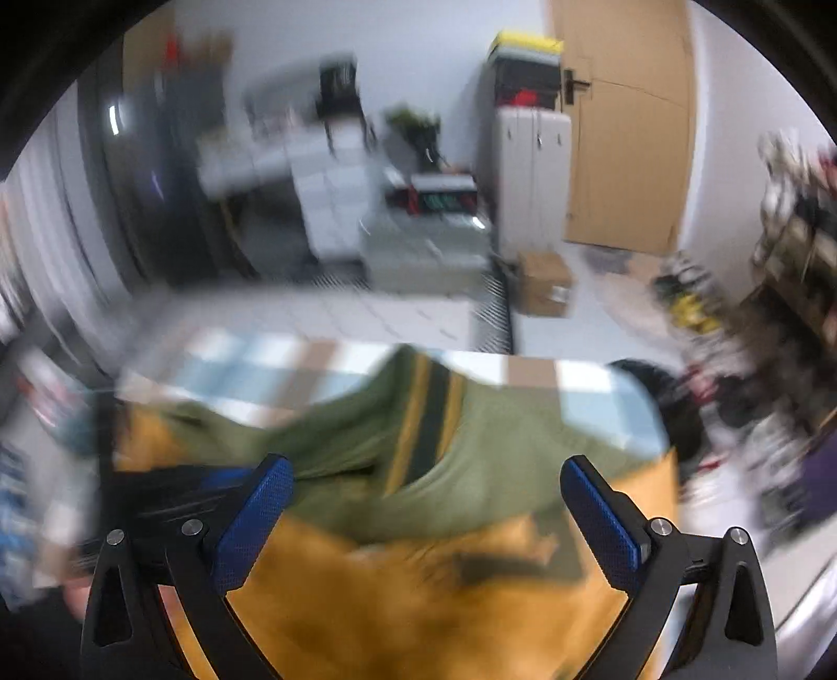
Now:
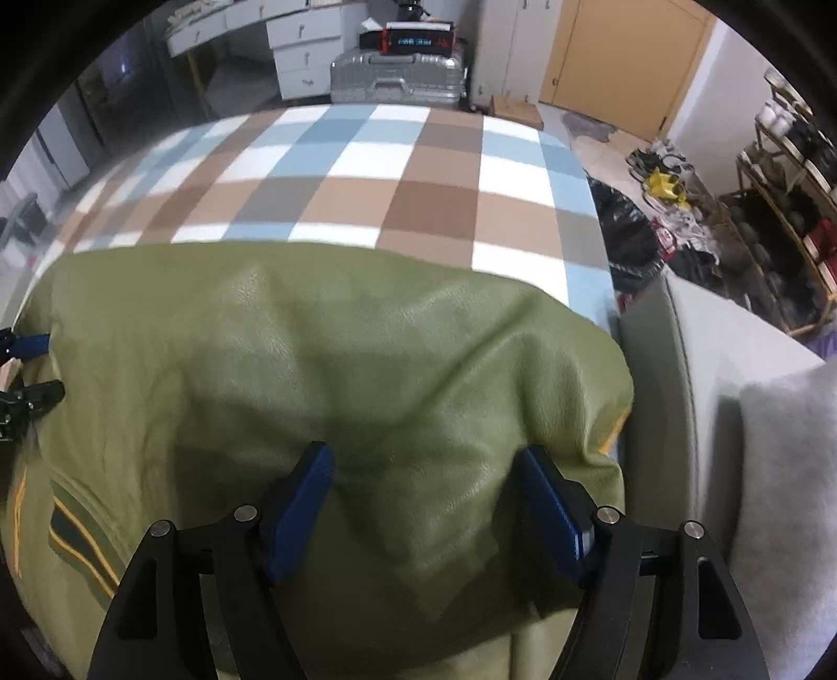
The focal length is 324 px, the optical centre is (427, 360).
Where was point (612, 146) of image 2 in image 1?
[633, 276]
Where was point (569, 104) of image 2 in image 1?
[587, 239]
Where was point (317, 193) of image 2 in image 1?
hidden
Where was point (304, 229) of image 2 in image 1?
hidden
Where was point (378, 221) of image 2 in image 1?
hidden
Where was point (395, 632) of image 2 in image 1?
out of view
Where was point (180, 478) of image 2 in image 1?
out of view
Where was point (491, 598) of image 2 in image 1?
out of view
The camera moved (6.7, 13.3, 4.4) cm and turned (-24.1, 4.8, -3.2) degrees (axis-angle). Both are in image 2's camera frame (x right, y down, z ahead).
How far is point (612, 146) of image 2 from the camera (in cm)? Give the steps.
Same point in image 1: (633, 276)
Lens distortion: too large to triangulate
Depth by eye ≈ 109.5 cm
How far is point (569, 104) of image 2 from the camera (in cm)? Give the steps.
Same point in image 1: (587, 239)
Lens distortion: too large to triangulate
Depth by eye ≈ 118.8 cm
